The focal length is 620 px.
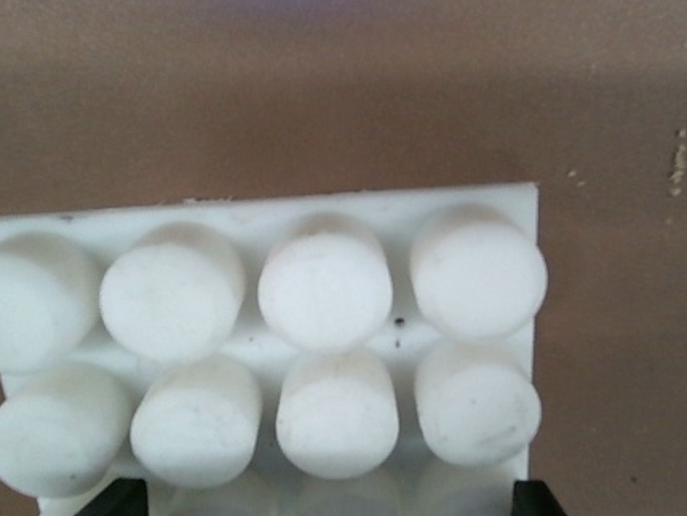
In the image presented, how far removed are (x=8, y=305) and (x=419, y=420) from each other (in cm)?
9.0

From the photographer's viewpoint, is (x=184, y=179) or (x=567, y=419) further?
(x=567, y=419)

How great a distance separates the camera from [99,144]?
0.135 m

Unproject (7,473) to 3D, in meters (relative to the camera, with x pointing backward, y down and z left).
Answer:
(-0.138, 0.047, 0.073)

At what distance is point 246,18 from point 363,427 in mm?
91

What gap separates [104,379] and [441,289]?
0.266 ft

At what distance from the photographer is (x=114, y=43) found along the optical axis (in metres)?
0.128

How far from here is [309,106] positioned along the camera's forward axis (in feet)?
0.435

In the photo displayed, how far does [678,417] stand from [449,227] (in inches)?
3.46

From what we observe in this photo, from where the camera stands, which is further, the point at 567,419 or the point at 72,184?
the point at 567,419

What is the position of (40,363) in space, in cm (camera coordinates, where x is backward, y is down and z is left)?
(-13.3, 2.2, 6.4)

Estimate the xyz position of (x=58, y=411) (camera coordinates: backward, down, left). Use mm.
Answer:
(-139, 34, 63)

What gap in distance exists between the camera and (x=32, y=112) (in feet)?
0.435

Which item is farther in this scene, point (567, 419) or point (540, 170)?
point (567, 419)

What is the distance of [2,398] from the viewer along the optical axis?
15.6 cm

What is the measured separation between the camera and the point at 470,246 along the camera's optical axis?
0.414ft

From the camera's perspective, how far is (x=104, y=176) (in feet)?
0.452

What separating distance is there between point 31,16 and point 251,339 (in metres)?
0.081

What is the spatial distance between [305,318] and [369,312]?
0.52 inches

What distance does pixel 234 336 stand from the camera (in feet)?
0.476

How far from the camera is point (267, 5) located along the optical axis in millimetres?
126
